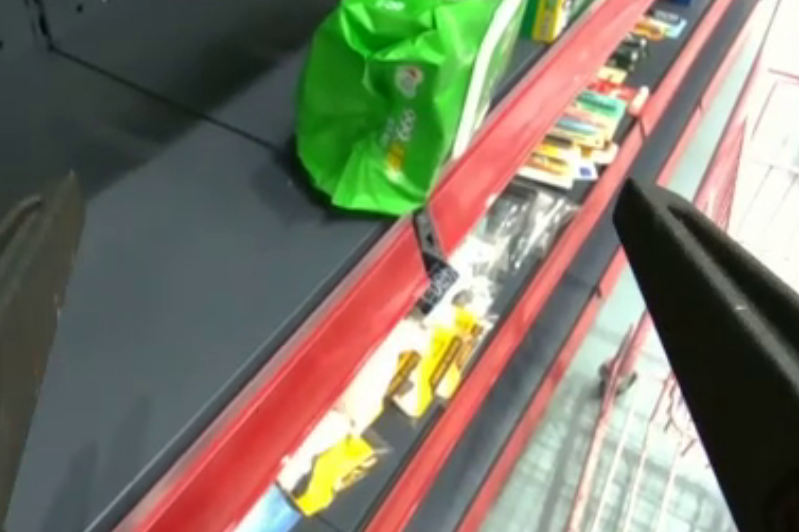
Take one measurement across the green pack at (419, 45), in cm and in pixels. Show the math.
True size ≈ 6.9 cm
Endpoints: (333, 9), (474, 68)
Apparent size = √((474 − 333)² + (68 − 9)²) = 153 px
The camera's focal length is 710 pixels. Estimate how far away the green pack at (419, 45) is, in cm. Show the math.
Distance from the camera = focal length × true size ÷ apparent size = 710 × 6.9 ÷ 153 = 32.0 cm
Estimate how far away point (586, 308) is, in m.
1.412
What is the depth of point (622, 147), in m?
1.115
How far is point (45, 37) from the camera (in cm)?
53.7
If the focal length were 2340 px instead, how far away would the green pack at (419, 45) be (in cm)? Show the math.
Distance from the camera = focal length × true size ÷ apparent size = 2340 × 6.9 ÷ 153 = 105.5 cm
